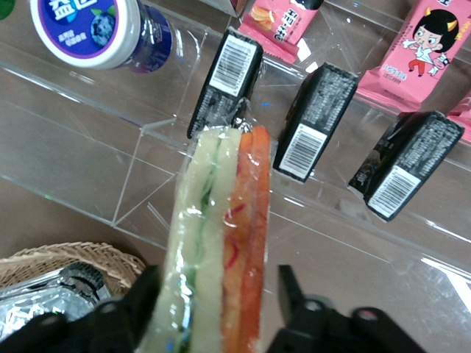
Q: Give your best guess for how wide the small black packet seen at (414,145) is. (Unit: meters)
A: 0.045 meters
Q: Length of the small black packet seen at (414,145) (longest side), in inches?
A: 2.8 inches
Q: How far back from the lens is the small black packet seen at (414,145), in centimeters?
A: 17.9 centimeters
